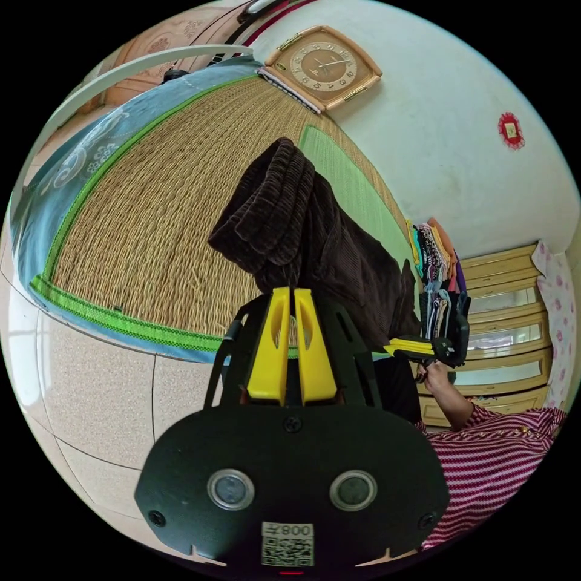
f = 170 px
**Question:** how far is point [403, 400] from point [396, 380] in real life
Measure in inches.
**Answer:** 2.9 inches

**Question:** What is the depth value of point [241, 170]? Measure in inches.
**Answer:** 8.3 inches

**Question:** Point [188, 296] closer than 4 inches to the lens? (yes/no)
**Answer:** No

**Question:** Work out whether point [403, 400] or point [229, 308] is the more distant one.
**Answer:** Point [403, 400]

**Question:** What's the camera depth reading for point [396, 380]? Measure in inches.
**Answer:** 18.5 inches

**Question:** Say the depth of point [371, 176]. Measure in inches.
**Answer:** 25.5 inches

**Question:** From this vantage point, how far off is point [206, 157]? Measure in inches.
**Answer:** 6.9 inches

